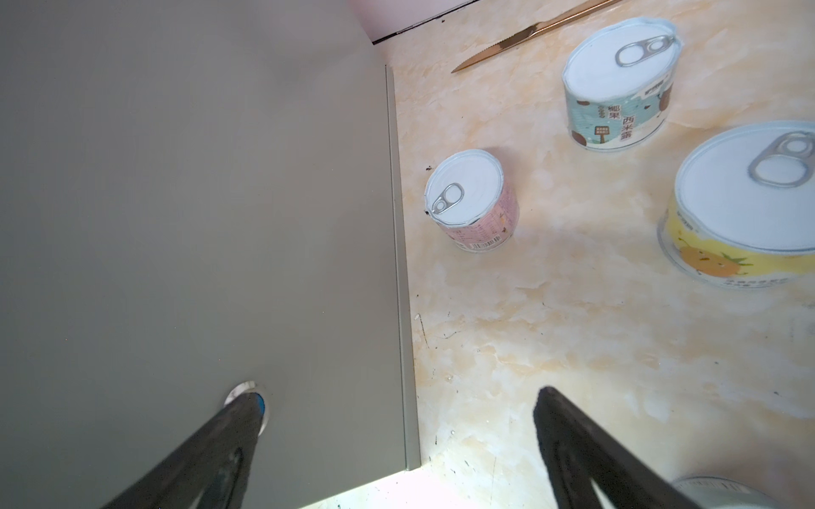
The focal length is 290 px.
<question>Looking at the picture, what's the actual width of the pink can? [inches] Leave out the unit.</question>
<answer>3.7</answer>
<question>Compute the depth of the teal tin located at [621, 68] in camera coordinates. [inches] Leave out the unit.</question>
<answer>8.7</answer>
